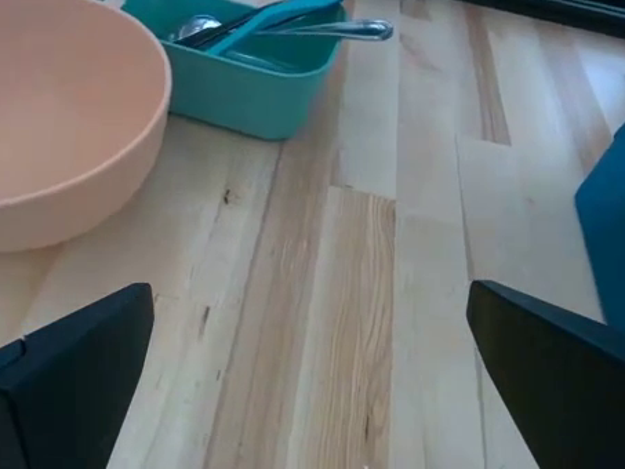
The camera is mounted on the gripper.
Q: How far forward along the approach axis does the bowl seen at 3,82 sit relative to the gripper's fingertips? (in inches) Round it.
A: About 6 inches, forward only.
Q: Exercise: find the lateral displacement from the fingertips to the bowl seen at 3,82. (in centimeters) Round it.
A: Roughly 16 centimeters to the left.
